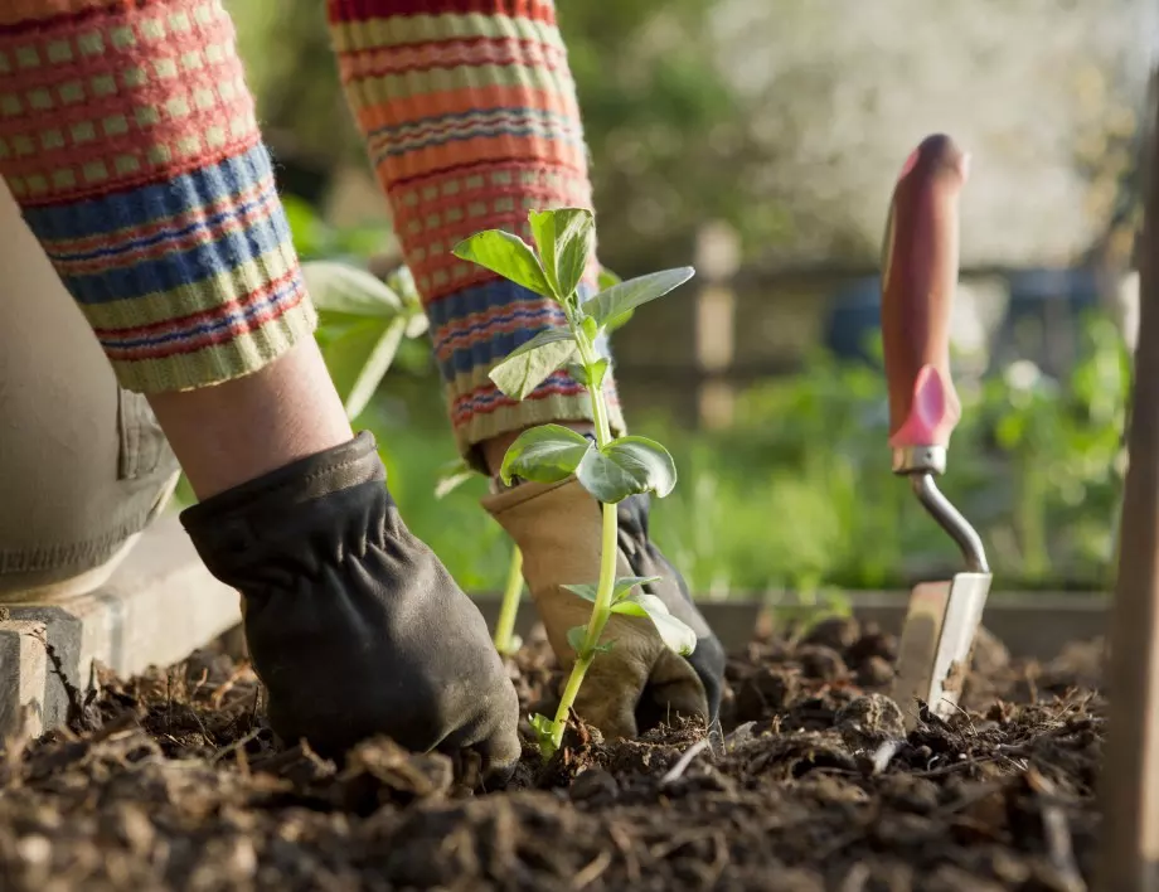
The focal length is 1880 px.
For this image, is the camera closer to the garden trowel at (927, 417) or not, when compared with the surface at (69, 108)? no
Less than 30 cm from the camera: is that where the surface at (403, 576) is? no
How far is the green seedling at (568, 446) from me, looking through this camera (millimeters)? 704 mm
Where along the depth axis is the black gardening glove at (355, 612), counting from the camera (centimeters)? 69.0 cm
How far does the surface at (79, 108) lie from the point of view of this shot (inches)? 26.2 in
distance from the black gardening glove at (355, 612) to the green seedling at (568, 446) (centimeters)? 10.0 cm
